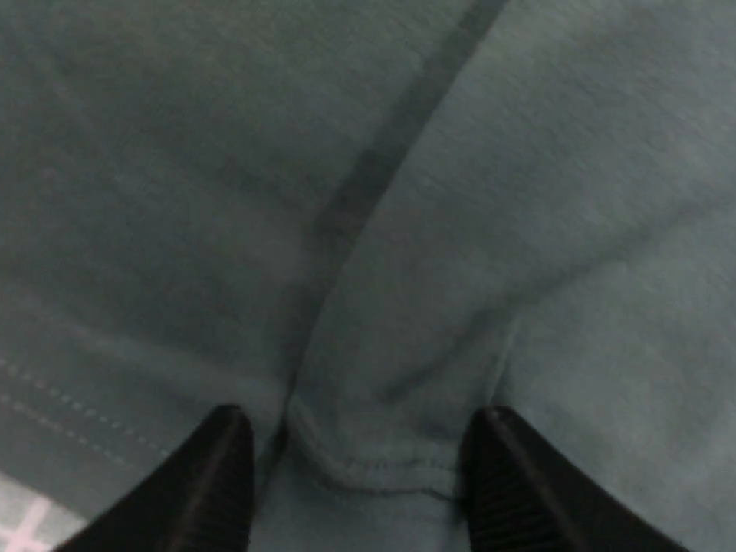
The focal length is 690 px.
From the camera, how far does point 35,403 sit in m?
0.117

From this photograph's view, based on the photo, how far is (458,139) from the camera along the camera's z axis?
10.2 cm

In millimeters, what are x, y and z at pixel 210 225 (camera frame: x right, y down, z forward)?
(-24, -8, 106)

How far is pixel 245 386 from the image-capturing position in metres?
0.116

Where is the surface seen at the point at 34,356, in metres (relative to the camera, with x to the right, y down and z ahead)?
(-0.055, 0.013, 0.114)

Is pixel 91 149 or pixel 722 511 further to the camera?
pixel 722 511

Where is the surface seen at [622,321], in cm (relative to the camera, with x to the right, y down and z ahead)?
(4.2, 0.8, 11.5)

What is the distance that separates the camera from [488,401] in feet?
0.383

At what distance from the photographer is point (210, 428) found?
4.07 inches

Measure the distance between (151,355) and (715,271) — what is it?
0.092 metres

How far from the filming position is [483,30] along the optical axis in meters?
0.097

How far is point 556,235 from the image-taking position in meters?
0.106

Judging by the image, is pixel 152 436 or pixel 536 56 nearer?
pixel 536 56

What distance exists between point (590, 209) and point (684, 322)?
2.8 centimetres

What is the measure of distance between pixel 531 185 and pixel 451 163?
0.013 m

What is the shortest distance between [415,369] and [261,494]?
0.037m

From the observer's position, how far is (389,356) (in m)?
0.114

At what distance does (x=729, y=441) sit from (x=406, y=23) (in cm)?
8.9

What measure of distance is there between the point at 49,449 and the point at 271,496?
4.0cm

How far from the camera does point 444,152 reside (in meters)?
0.103

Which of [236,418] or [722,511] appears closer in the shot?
[236,418]
